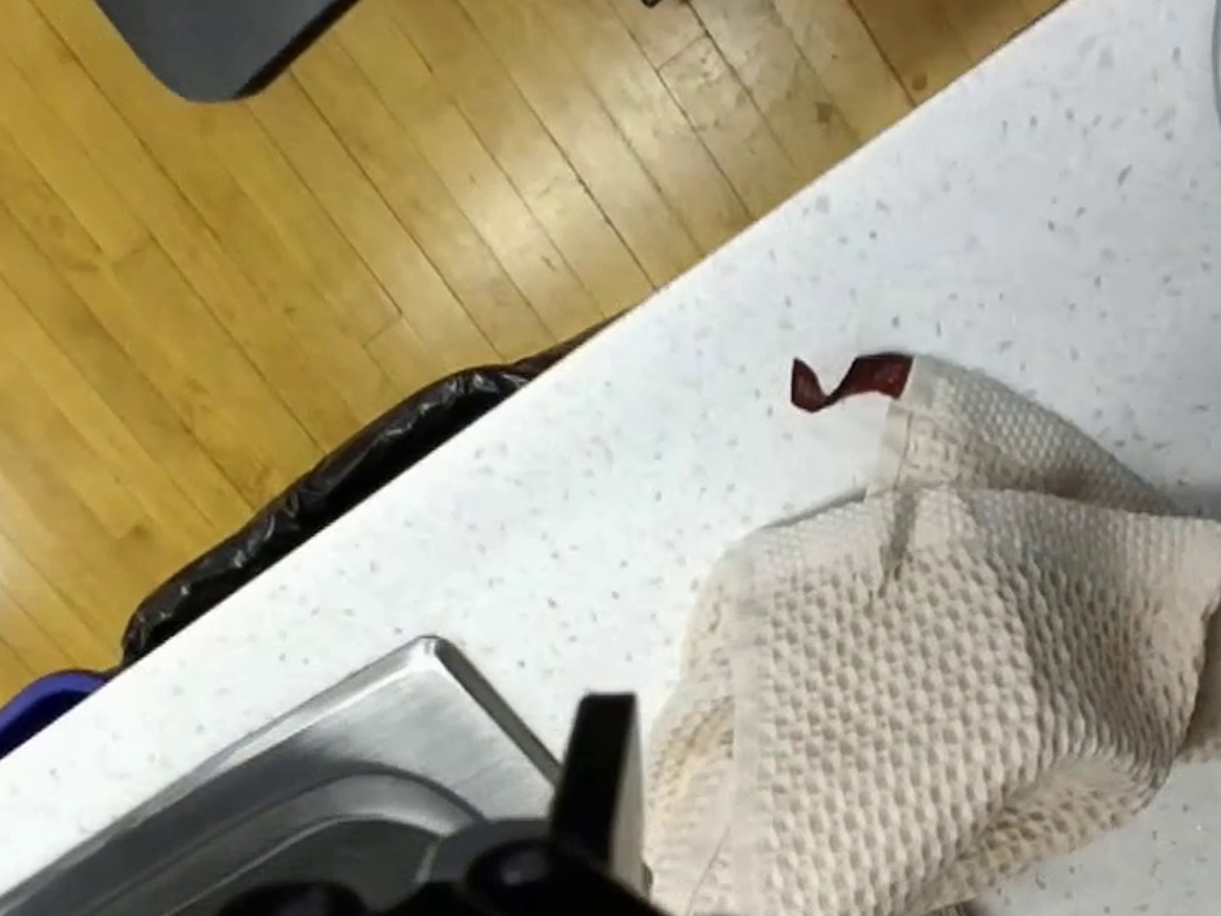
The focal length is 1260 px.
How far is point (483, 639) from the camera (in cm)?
38.4
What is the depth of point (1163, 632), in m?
0.30
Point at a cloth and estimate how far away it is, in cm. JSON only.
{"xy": [995, 639], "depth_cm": 28.3}
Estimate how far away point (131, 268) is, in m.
1.31
